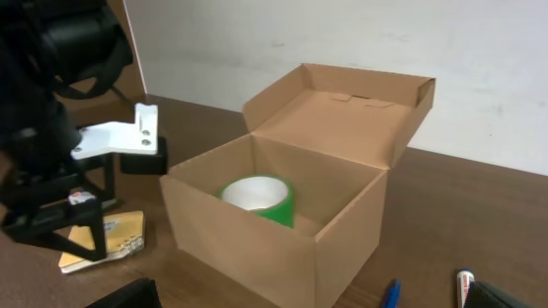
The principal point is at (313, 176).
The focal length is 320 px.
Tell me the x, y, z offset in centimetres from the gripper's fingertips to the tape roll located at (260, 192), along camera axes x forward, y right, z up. (27.9, -6.1, 1.6)
